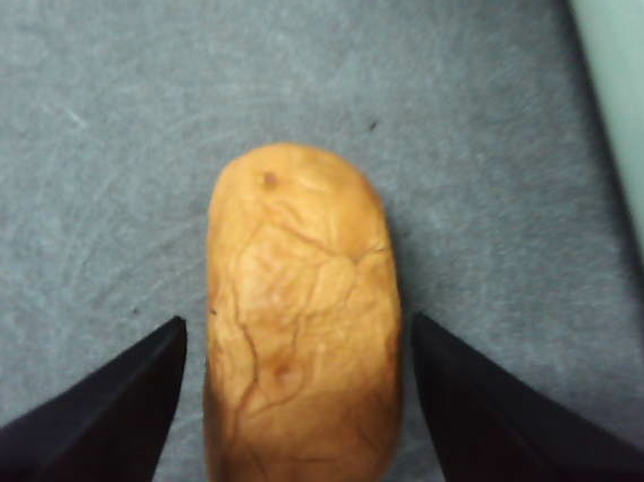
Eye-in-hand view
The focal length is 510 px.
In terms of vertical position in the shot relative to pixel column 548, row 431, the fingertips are further up.
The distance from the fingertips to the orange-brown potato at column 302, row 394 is 1.9cm.
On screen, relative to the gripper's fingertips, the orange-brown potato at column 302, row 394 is lower.
